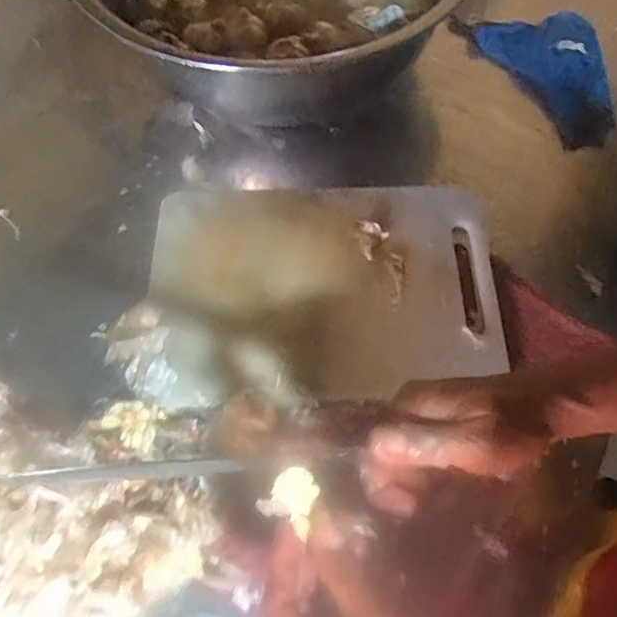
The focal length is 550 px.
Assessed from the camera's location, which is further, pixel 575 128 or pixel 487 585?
pixel 575 128

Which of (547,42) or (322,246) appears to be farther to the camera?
(547,42)

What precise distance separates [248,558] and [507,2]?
88.8 cm

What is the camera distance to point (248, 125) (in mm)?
656

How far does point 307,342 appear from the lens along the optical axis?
536mm

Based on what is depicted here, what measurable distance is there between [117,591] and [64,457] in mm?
113

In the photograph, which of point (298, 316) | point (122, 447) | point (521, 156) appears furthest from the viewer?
point (521, 156)

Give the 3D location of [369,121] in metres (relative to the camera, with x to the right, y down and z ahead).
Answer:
(0.072, -0.222, 0.643)

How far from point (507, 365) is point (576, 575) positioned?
0.576ft

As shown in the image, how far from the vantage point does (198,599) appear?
444mm

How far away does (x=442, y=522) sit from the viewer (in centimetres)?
46.3

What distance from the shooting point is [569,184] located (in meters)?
0.605

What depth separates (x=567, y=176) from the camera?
2.006ft

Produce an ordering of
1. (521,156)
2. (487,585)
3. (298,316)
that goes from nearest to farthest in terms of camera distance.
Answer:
(487,585) → (298,316) → (521,156)

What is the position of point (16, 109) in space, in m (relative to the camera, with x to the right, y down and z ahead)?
(-0.369, -0.253, 0.715)

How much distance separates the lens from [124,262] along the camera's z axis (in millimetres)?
575

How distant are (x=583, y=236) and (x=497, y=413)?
371mm

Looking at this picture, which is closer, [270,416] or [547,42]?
[270,416]

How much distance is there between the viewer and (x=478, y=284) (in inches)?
21.88

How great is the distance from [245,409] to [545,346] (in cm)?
28.9

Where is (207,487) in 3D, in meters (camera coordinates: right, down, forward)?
(-0.082, 0.147, 0.470)

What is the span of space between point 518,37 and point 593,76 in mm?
113

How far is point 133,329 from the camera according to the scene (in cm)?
54.0
